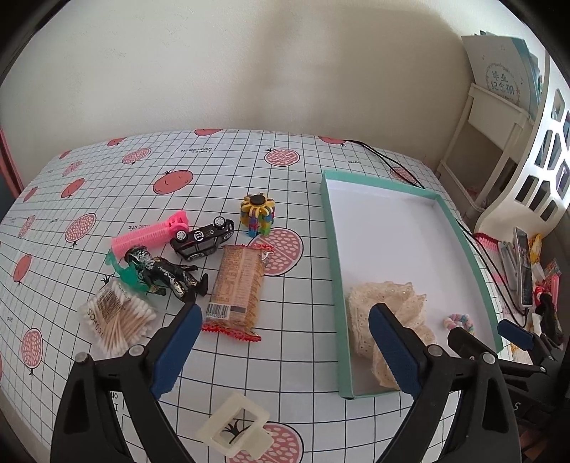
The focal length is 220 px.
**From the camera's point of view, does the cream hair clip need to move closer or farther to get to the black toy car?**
farther

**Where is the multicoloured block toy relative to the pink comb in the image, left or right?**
right

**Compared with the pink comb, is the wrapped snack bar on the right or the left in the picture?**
right

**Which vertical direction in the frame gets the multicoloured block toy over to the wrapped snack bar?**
down

